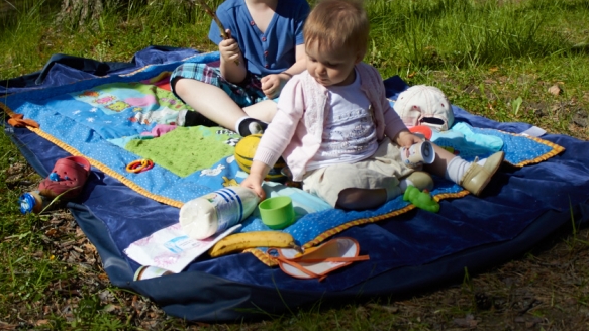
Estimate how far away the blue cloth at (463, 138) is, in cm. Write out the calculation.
Edge pixels: (434, 130), (491, 154)
Real span ~ 30.6 cm
Span in pixels = sqrt((491 - 434)**2 + (154 - 130)**2) = 62 px
Focal length ~ 690 px
Depth = focal length * real span / span in pixels = 690 * 30.6 / 62 = 340.5 cm
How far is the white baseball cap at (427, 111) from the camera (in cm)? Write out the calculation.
Edge pixels: (393, 107), (451, 107)
Real span ~ 30.8 cm
Span in pixels = 451 - 393 = 58 px
Depth = focal length * real span / span in pixels = 690 * 30.8 / 58 = 366.4 cm
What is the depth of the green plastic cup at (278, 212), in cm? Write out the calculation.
Edge pixels: (259, 212), (294, 212)
Real span ~ 12.8 cm
Span in pixels = 294 - 259 = 35 px
Depth = focal length * real span / span in pixels = 690 * 12.8 / 35 = 252.3 cm
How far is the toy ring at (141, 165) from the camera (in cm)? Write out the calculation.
Edge pixels: (125, 168), (153, 163)
Real span ~ 13.1 cm
Span in pixels = sqrt((153 - 125)**2 + (168 - 163)**2) = 28 px
Depth = focal length * real span / span in pixels = 690 * 13.1 / 28 = 322.8 cm
